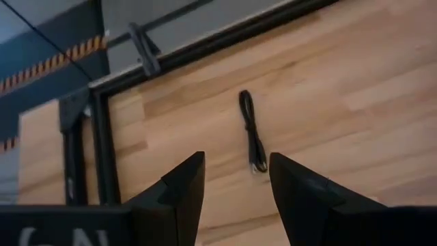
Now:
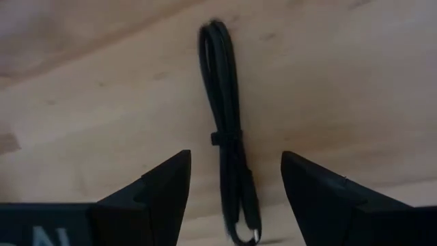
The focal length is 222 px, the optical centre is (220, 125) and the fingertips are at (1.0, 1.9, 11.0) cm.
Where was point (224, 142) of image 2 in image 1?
[249, 130]
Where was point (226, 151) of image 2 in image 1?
[250, 132]
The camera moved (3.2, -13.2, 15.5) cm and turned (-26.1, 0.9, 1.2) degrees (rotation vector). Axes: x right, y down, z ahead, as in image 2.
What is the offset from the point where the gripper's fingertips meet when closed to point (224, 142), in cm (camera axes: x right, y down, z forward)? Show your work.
In image 1: (249, 130)
Lens distortion: small
Without the rotation = (249, 130) rotated by (26.1, -0.9, -1.2) degrees = (247, 22)
Disparity in y = 22 - 142 = -120 px
Pixels from centre = 22 - 125 = -103 px
Depth = (focal length × move down - pixels from centre × move ahead) / disparity = (222 × (-13.2) - (-103) × 15.5) / (-120) = (-2930.4 - (-1596.5)) / (-120) = -1333.9 / (-120) = 11.1 cm
Right of the camera = (x - centre x) × depth / focal length = (224 - 220) × 11.1 / 222 = 0.2 cm
Down from the camera = (y - centre y) × depth / focal length = (142 - 125) × 11.1 / 222 = 0.8 cm
Offset = (right, down, depth) - fingertips = (0.2, 0.8, 11.1) - (1.0, 1.9, 11.0) = (-0.8, -1.1, 0.1) cm
Between the fingers? yes
